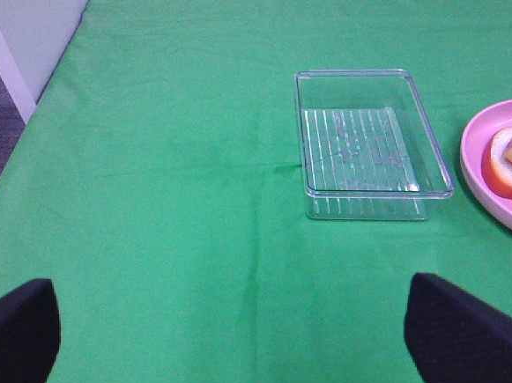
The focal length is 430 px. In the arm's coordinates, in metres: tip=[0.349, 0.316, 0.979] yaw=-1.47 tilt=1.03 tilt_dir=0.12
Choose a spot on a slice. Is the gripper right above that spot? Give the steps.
Slice: pixel (499, 169)
Where the gripper would land: below the picture
Offset right in the picture ≈ 0.270 m
Offset up in the picture ≈ 0.243 m
Picture right, in the arm's axes = (cos(yaw), sin(yaw)) = (cos(-1.47), sin(-1.47)) = (0.101, -0.995)
Picture up, in the arm's axes = (-sin(yaw), cos(yaw)) = (0.995, 0.101)
Move = offset right · picture right + offset up · picture up = 0.270 · (0.101, -0.995) + 0.243 · (0.995, 0.101) = (0.269, -0.244) m
New position = tip + move = (0.349, 0.316) + (0.269, -0.244) = (0.618, 0.072) m
Length of the move = √(0.269² + (-0.244)²) = 0.363 m
Lined up (within 0.02 m)? 0.363 ≥ 0.02, so no
